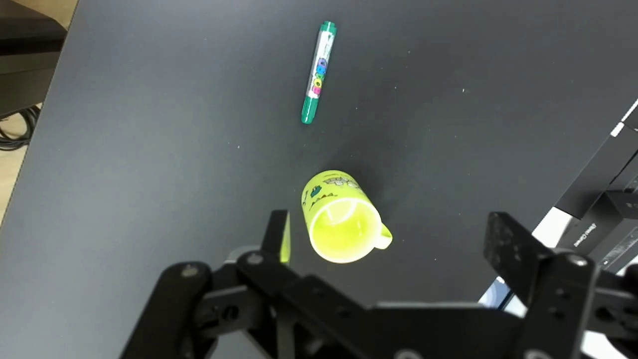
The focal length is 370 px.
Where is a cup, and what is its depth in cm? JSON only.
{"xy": [344, 225], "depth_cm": 50.8}
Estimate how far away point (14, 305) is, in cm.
49.7
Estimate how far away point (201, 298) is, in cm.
10.0
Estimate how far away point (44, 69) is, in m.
0.709
